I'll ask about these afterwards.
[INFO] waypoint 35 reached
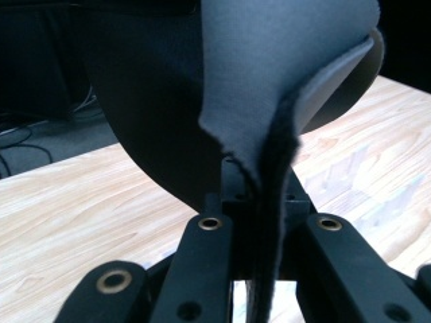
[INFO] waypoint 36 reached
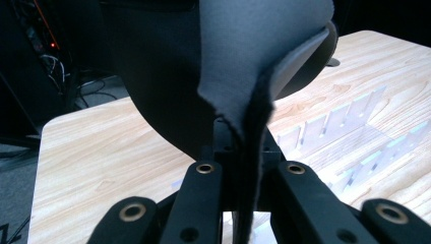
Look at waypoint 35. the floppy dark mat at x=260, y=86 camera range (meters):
0.07
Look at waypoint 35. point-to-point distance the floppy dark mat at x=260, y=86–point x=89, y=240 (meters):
0.38
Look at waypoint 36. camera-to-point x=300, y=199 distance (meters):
0.06
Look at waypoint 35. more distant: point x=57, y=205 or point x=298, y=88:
point x=57, y=205
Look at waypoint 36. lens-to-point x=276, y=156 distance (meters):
0.08
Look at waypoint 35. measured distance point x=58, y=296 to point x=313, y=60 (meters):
0.33
